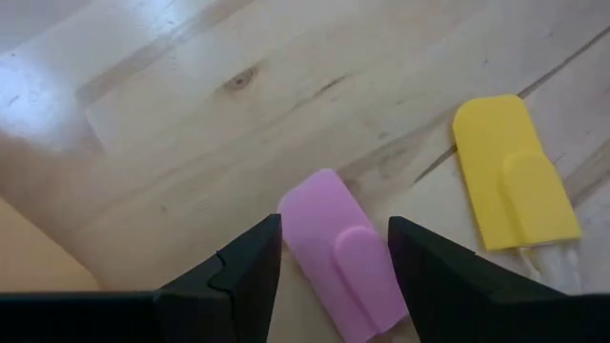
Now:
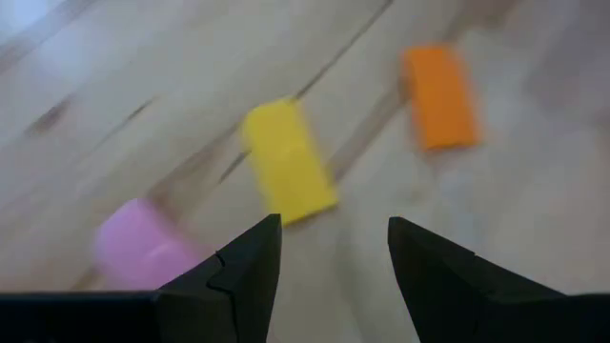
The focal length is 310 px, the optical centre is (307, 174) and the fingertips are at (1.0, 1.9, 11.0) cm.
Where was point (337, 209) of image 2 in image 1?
[578, 244]
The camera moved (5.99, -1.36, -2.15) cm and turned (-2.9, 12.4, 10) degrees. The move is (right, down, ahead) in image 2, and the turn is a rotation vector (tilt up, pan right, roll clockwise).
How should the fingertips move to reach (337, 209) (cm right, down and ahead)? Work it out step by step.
In image 1: (578, 244)
Lens distortion: small
Corrected for the turn = (578, 244) rotated by (2.9, -12.4, -10) degrees = (481, 183)
Shift in x = 481 − 337 = 144 px
Pixels from centre = 481 − 307 = 174 px
Depth = (focal length × move right − pixels from centre × move ahead) ÷ shift = (310 × 5.99 − 174 × (-2.15)) ÷ 144 = (1856.9 − (-374.1)) ÷ 144 = 2231 ÷ 144 = 15.5 cm
Right of the camera = (x − centre x) × depth ÷ focal length = (337 − 307) × 15.5 ÷ 310 = 1.5 cm
Down from the camera = (y − centre y) × depth ÷ focal length = (209 − 174) × 15.5 ÷ 310 = 1.8 cm
Offset = (right, down, depth) − fingertips = (1.5, 1.8, 15.5) − (1.0, 1.9, 11.0) = (0.5, -0.1, 4.5) cm
Between the fingers? no
